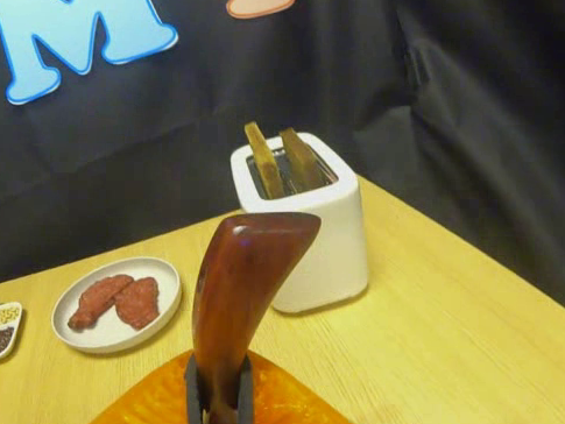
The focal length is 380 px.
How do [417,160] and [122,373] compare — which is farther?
[417,160]

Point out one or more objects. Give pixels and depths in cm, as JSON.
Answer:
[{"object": "wooden counter", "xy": [474, 353], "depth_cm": 31.6}]

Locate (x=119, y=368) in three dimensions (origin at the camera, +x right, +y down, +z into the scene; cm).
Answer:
(-19.1, 22.2, 39.1)

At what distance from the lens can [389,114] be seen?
0.88 meters

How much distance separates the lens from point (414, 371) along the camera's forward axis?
32.1cm

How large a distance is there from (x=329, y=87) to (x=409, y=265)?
1.906 feet

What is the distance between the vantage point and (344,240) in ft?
1.25

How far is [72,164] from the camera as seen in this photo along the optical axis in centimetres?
69.0

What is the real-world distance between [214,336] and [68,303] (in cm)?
52.2

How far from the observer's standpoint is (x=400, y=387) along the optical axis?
0.31 meters

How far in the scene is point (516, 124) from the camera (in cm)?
66.0

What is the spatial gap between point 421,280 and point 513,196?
433mm

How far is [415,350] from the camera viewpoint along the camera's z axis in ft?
1.13

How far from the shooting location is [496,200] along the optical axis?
723 millimetres

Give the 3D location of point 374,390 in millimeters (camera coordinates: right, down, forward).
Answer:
(94, 191, 313)

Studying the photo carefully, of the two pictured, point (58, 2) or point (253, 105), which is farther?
point (253, 105)

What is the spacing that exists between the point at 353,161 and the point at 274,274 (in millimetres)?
851

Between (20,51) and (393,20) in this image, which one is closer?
(20,51)
